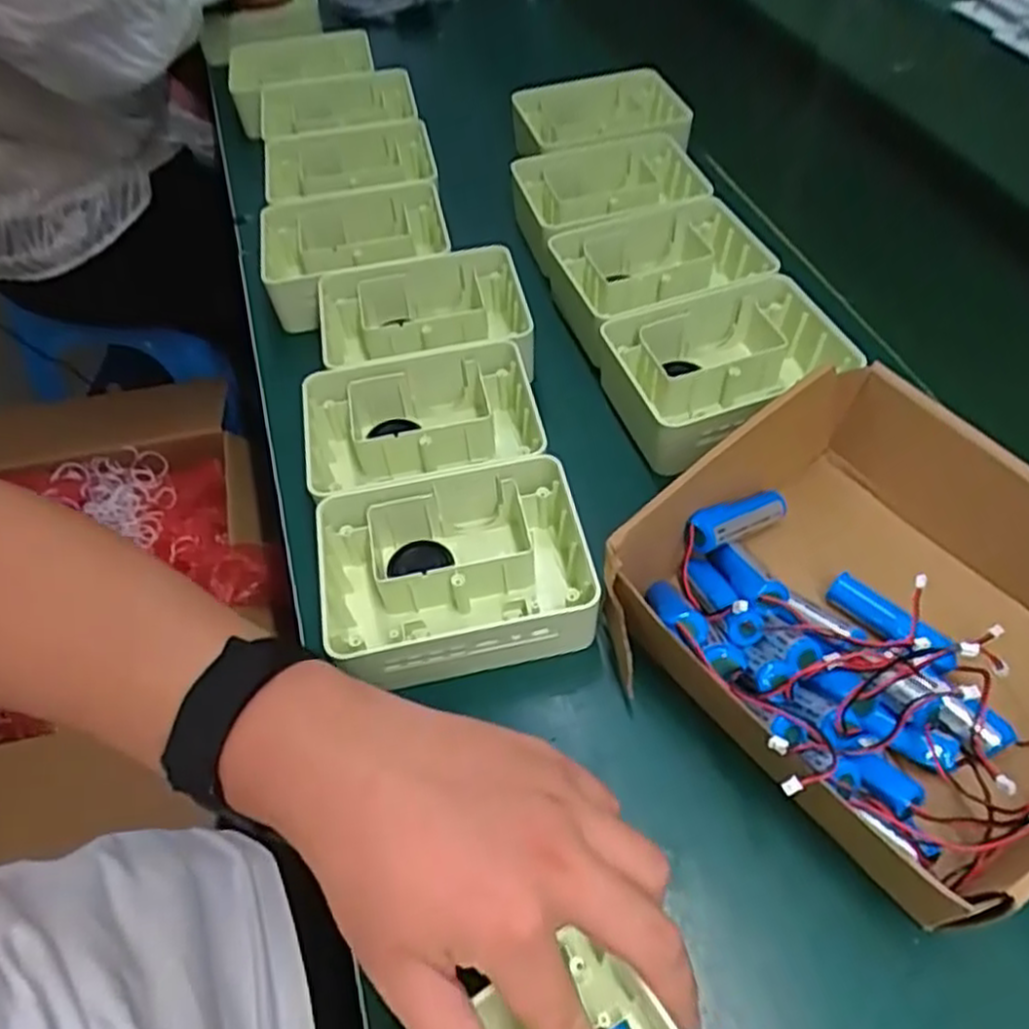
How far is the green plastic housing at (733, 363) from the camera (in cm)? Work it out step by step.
Edge pixels: (616, 414), (810, 300)
True size ≈ 14.9 cm
Apparent size = sqrt((810 - 616)^2 + (414 - 300)^2) = 225 px
Focal length ≈ 770 px
Depth = focal length * true size / apparent size = 770 * 14.9 / 225 = 51.0 cm
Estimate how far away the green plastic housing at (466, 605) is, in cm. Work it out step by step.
Edge pixels: (321, 603), (589, 548)
True size ≈ 15.5 cm
Apparent size = sqrt((589 - 321)^2 + (603 - 548)^2) = 274 px
Depth = focal length * true size / apparent size = 770 * 15.5 / 274 = 43.6 cm
